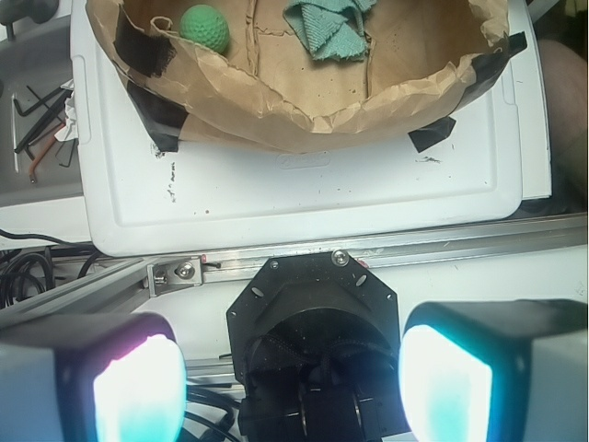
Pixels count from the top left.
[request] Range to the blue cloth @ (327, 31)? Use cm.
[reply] 23.4 centimeters
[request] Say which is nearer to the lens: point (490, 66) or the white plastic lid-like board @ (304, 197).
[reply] point (490, 66)
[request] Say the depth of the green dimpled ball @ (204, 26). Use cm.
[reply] 22.8 centimeters
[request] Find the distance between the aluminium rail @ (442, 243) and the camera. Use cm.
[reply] 27.4 centimeters
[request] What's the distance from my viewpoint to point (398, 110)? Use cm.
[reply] 14.8 centimeters
